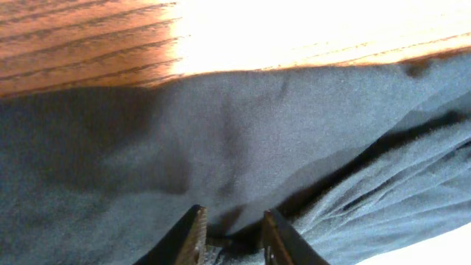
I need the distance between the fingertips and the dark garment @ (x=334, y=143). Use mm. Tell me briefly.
Roughly 71mm.

